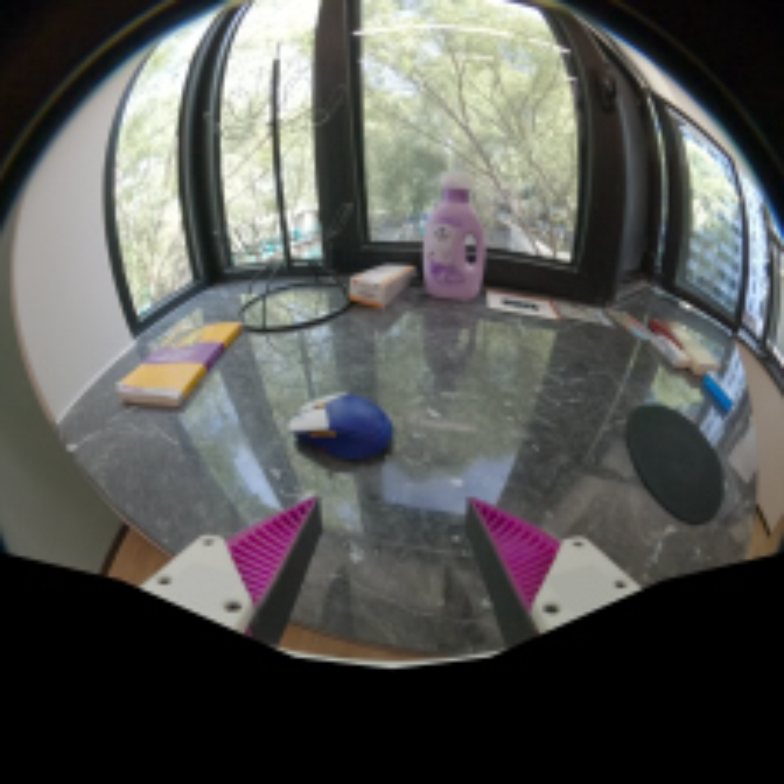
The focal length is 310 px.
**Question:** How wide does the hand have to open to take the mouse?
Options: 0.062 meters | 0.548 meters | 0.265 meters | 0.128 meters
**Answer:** 0.062 meters

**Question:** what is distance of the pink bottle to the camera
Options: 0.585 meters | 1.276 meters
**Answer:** 0.585 meters

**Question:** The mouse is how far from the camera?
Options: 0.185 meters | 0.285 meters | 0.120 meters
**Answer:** 0.285 meters

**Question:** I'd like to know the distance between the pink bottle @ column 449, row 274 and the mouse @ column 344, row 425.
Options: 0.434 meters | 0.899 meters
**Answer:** 0.434 meters

